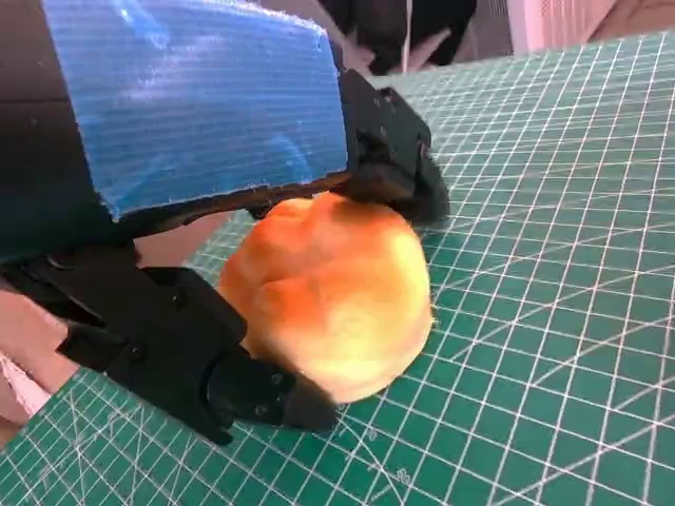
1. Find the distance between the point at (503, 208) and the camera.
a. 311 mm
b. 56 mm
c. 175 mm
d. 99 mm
c.
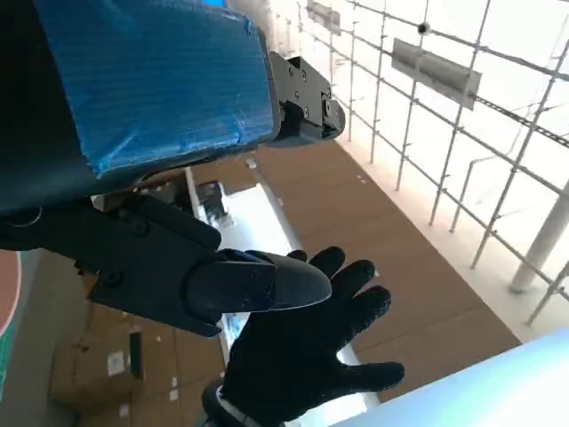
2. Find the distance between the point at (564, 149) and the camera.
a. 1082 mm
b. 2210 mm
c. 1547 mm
b.
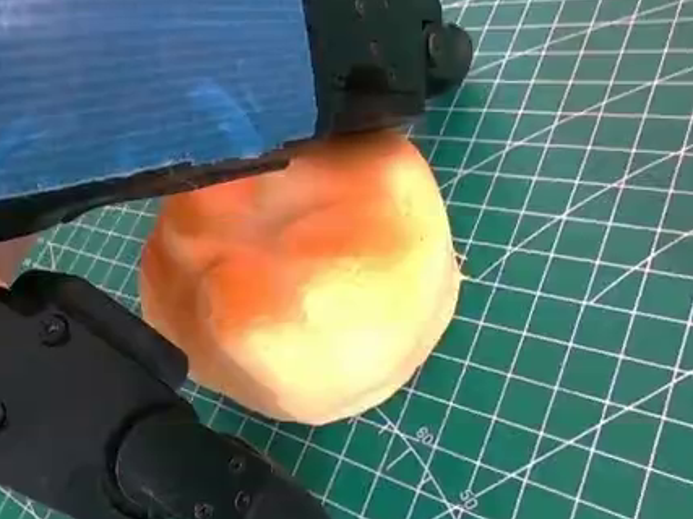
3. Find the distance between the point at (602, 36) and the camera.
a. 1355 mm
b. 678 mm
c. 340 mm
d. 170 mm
d.
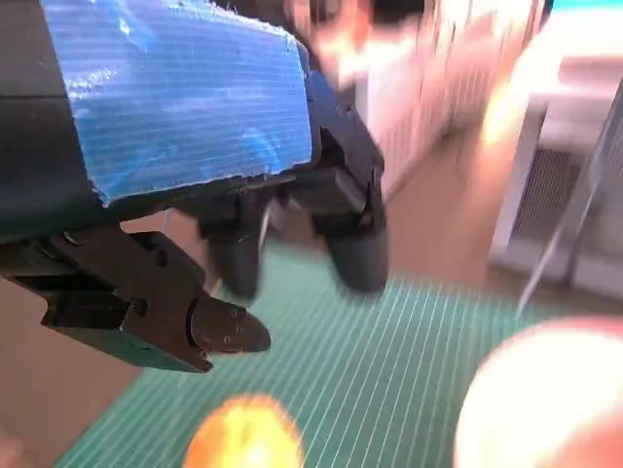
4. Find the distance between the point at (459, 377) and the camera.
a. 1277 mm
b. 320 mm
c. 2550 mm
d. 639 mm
b.
